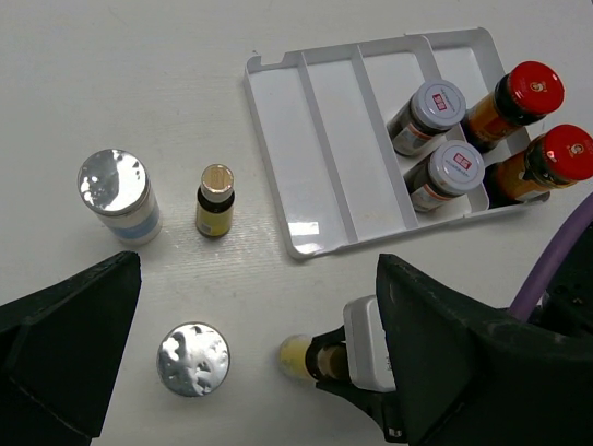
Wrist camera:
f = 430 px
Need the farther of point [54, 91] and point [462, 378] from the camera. Point [54, 91]
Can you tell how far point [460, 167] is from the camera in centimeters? 48.9 centimeters
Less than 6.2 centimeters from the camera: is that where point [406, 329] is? Nope
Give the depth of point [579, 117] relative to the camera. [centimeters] 67.4 centimeters
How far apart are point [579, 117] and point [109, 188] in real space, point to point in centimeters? 68.5 centimeters
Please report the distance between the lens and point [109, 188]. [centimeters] 35.4 centimeters
